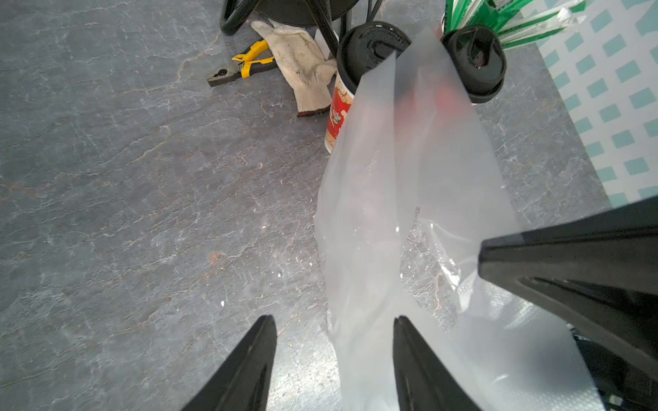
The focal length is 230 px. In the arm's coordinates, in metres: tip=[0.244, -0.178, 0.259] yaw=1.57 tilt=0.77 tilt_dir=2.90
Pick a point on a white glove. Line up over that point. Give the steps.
White glove: pixel (302, 63)
Going straight down, the gripper lands at: (293, 286)
Offset right in the picture ≈ 0.001 m
Offset up in the picture ≈ 0.346 m
Picture right, in the arm's axes = (cos(yaw), sin(yaw)) = (cos(1.57), sin(1.57)) = (0.001, 1.000)
Picture up, in the arm's axes = (-sin(yaw), cos(yaw)) = (-1.000, 0.001)
Move = offset right × picture right + offset up × picture up = 0.001 × (0.001, 1.000) + 0.346 × (-1.000, 0.001) = (-0.346, 0.001) m
Goal = tip + move = (0.244, -0.178) + (-0.346, 0.001) = (-0.102, -0.177) m
Length of the move = √((-0.346)² + 0.001²) = 0.346 m
Lined up already (within 0.02 m)? 0.346 ≥ 0.02, so no
